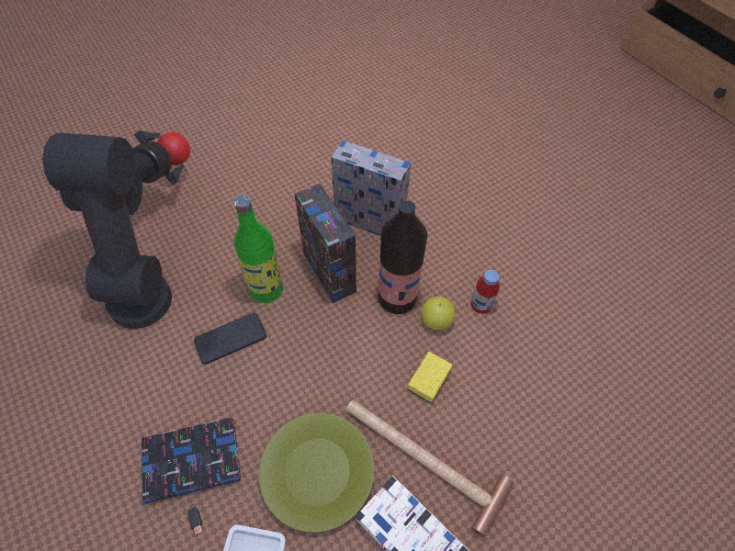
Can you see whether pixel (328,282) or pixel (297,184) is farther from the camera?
pixel (297,184)
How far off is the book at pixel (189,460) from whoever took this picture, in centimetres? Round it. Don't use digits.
one hundred centimetres
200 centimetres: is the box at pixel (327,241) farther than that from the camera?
no
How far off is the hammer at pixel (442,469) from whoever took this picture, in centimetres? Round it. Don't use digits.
ninety-nine centimetres
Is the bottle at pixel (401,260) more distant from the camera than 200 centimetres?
no
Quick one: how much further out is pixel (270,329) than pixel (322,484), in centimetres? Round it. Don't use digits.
eighteen centimetres
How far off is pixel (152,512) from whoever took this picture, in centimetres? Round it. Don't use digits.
ninety-seven centimetres
